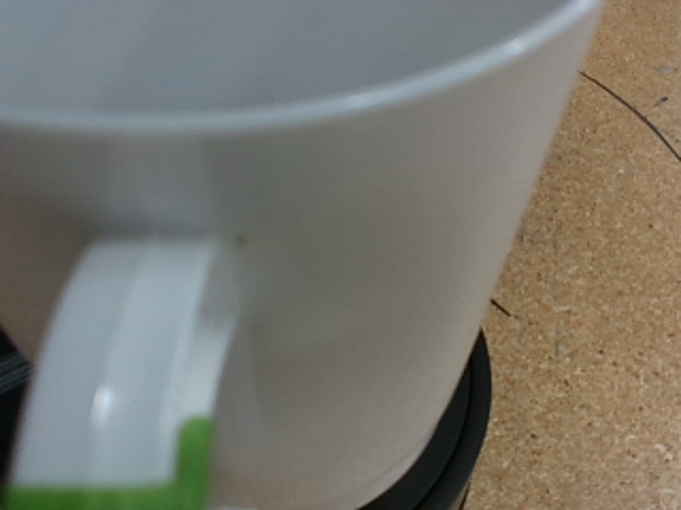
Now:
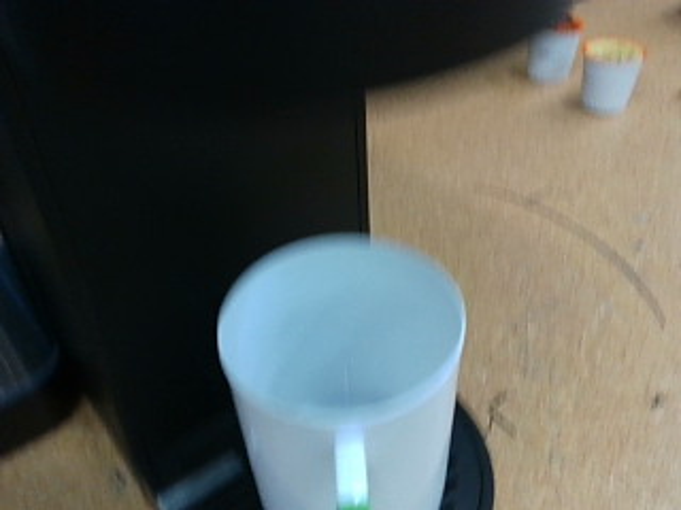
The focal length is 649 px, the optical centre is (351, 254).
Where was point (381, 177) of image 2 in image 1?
out of view
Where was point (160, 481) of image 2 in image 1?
out of view
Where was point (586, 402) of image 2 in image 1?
[604, 276]
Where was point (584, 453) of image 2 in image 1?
[602, 340]
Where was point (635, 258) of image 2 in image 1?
[659, 112]
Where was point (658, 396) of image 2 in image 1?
out of view
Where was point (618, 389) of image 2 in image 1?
[645, 263]
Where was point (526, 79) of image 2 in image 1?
out of view
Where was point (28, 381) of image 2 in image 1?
out of view
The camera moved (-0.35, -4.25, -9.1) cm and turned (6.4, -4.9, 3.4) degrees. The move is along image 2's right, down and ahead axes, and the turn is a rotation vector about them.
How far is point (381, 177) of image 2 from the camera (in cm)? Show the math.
Match in image 1: out of view, so can't triangulate
Depth ≈ 46.2 cm
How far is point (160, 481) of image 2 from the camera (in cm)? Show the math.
Match in image 1: out of view, so can't triangulate
Depth ≈ 24.7 cm
